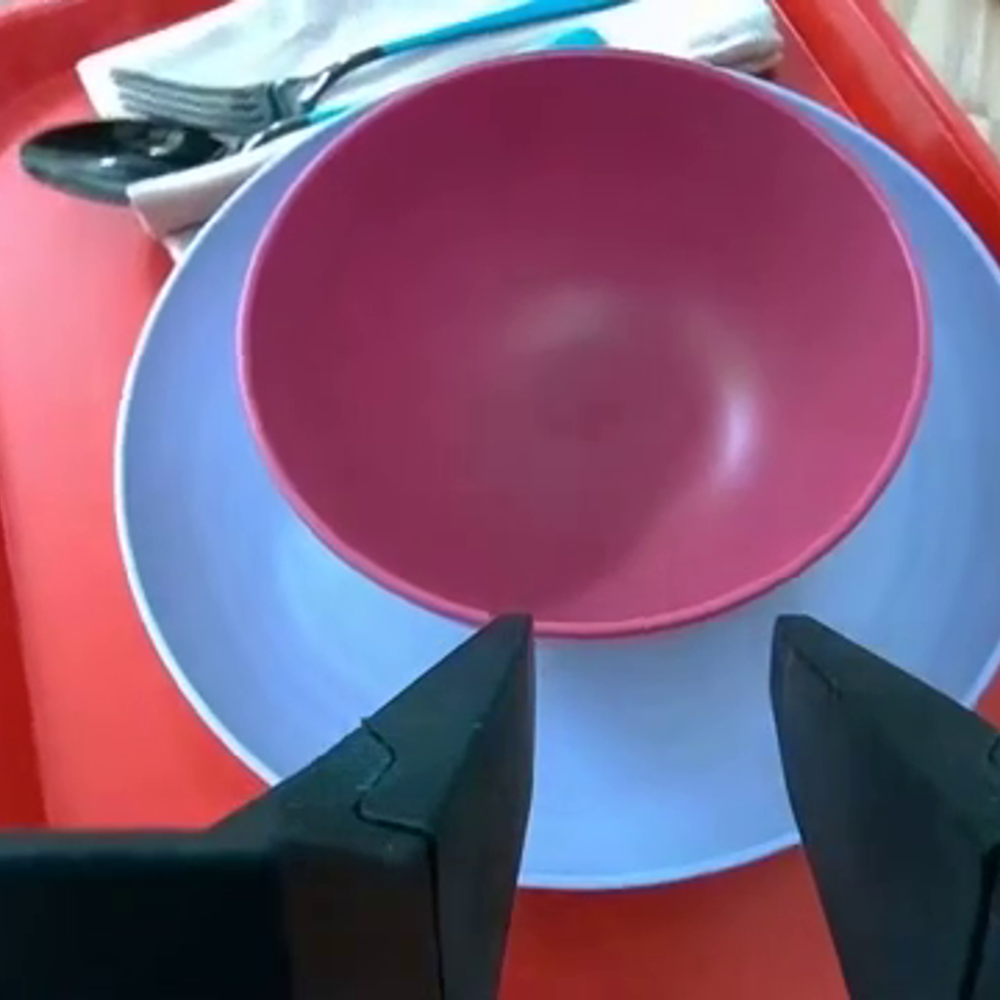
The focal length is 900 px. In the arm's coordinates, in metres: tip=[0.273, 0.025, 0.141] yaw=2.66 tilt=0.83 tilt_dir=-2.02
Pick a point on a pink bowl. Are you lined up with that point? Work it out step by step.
Pink bowl: pixel (587, 337)
Going straight down, the gripper lands at: (643, 823)
Error right in the picture ≈ -0.013 m
Error up in the picture ≈ 0.133 m
Picture right, in the arm's axes = (cos(yaw), sin(yaw)) = (cos(2.66), sin(2.66)) = (-0.886, 0.463)
Picture up, in the arm's axes = (-sin(yaw), cos(yaw)) = (-0.463, -0.886)
Move = error right × picture right + error up × picture up = -0.013 × (-0.886, 0.463) + 0.133 × (-0.463, -0.886) = (-0.050, -0.124) m
New position = tip + move = (0.273, 0.025) + (-0.050, -0.124) = (0.223, -0.099) m
Length of the move = √((-0.050)² + (-0.124)²) = 0.134 m
Lined up (within 0.02 m)? 0.134 ≥ 0.02, so no
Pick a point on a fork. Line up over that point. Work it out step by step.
Fork: pixel (229, 109)
Going straight down, the gripper lands at: (643, 823)
Error right in the picture ≈ -0.141 m
Error up in the picture ≈ 0.242 m
Picture right, in the arm's axes = (cos(yaw), sin(yaw)) = (cos(2.66), sin(2.66)) = (-0.886, 0.463)
Picture up, in the arm's axes = (-sin(yaw), cos(yaw)) = (-0.463, -0.886)
Move = error right × picture right + error up × picture up = -0.141 × (-0.886, 0.463) + 0.242 × (-0.463, -0.886) = (0.013, -0.280) m
New position = tip + move = (0.273, 0.025) + (0.013, -0.280) = (0.286, -0.255) m
Length of the move = √(0.013² + (-0.280)²) = 0.280 m
Lined up already (within 0.02 m)? 0.280 ≥ 0.02, so no
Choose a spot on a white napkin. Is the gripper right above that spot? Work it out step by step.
White napkin: pixel (218, 54)
Going straight down, the gripper lands at: (643, 823)
Error right in the picture ≈ -0.151 m
Error up in the picture ≈ 0.272 m
Picture right, in the arm's axes = (cos(yaw), sin(yaw)) = (cos(2.66), sin(2.66)) = (-0.886, 0.463)
Picture up, in the arm's axes = (-sin(yaw), cos(yaw)) = (-0.463, -0.886)
Move = error right × picture right + error up × picture up = -0.151 × (-0.886, 0.463) + 0.272 × (-0.463, -0.886) = (0.008, -0.311) m
New position = tip + move = (0.273, 0.025) + (0.008, -0.311) = (0.281, -0.286) m
Length of the move = √(0.008² + (-0.311)²) = 0.311 m
Lined up (within 0.02 m)? 0.311 ≥ 0.02, so no
